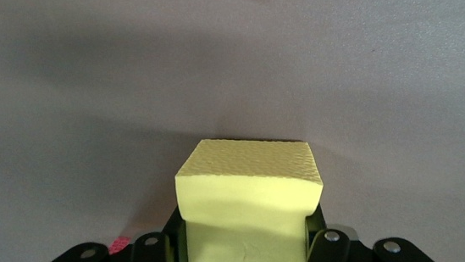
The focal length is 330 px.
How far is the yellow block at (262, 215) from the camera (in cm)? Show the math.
True span ≈ 5.0 cm
Opposite edges: (182, 215), (309, 215)
Span in the image = 309 - 182 = 127 px
Depth = focal length × true span / span in the image = 330 × 5.0 / 127 = 13.0 cm
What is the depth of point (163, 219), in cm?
20.2
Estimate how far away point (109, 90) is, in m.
0.191
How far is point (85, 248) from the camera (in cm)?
10.6
